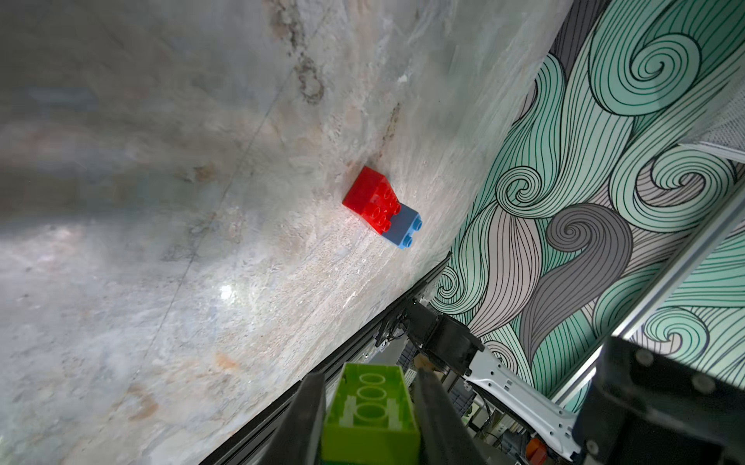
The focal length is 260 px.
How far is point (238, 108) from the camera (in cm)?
10.2
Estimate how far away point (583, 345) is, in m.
0.651
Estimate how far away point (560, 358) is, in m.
0.679
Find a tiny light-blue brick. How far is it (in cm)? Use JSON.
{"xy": [404, 221], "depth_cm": 21.6}
